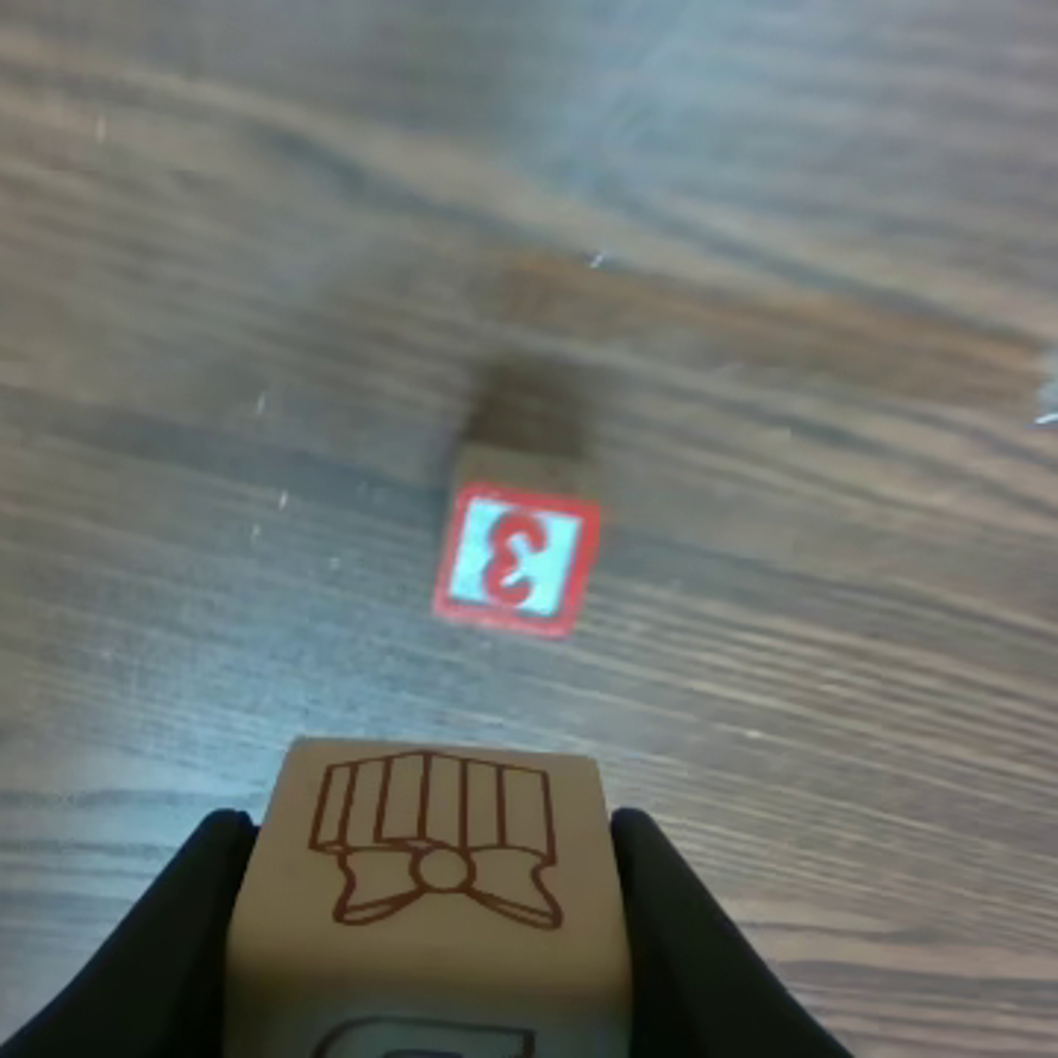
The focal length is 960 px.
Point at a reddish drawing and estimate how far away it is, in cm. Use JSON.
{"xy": [436, 824], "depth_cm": 8.4}
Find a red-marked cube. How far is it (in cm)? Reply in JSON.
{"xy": [527, 515], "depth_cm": 18.1}
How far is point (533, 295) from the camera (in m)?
0.20
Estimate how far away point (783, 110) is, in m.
0.19
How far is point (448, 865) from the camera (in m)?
0.08
